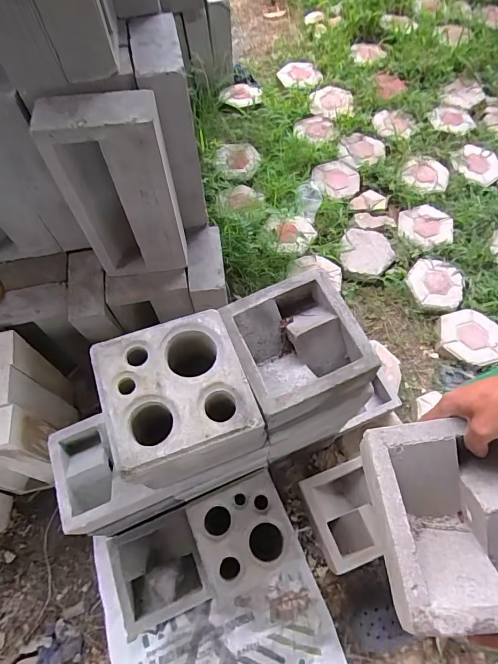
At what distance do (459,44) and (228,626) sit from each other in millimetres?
2479

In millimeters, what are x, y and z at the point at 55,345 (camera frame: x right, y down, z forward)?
(-511, 36, 1034)

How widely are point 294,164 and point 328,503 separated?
1.208 metres

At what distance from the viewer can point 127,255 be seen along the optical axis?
2.954ft

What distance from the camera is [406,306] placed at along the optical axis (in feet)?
4.426

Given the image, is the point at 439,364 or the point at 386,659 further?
the point at 439,364

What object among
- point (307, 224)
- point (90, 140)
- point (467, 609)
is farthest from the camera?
point (307, 224)

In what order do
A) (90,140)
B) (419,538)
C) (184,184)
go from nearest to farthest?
(419,538)
(90,140)
(184,184)

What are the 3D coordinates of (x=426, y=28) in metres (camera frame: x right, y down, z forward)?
(0.853, -1.455, 1.875)

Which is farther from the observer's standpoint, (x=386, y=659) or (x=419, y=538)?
(x=386, y=659)

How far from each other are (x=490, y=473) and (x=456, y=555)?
10.1cm

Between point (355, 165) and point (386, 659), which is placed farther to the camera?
point (355, 165)

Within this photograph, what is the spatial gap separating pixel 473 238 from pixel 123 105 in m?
1.300

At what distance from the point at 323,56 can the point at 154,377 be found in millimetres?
1862

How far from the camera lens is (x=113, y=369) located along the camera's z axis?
55.6 cm

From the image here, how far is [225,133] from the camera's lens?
5.107ft

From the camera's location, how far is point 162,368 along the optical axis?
0.560 meters

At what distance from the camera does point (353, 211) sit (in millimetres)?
1476

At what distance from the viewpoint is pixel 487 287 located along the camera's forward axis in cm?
135.8

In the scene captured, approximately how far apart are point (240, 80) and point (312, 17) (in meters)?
0.672

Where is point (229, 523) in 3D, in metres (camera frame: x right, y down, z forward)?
(-0.042, 0.412, 0.842)

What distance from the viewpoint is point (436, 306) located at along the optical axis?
1332 millimetres

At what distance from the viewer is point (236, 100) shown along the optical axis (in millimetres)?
1597
